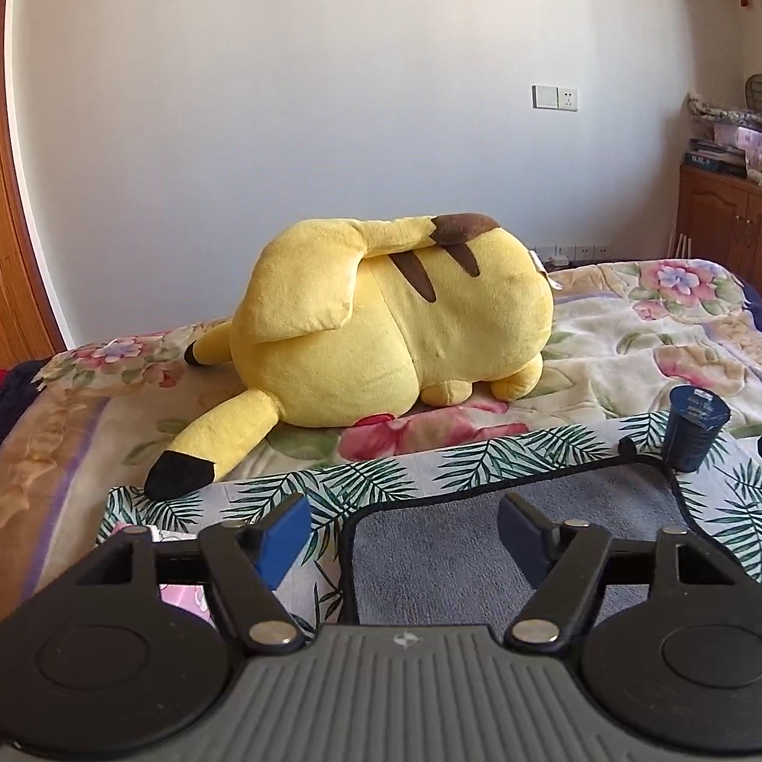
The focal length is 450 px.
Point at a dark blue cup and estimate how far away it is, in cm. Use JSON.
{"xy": [692, 430], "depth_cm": 34.7}
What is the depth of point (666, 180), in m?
1.39
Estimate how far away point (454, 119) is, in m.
1.23
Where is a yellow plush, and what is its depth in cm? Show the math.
Position in the image: (396, 319)
Edges: (299, 221), (357, 422)
Span in the image = √((357 − 299)² + (422 − 221)²) = 209 px
True span ≈ 23.0 cm
Distance from the camera = focal length × true span / span in the image = 450 × 23.0 / 209 = 49.5 cm
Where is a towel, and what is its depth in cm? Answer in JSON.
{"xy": [451, 558], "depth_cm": 31.8}
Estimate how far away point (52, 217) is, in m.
1.12
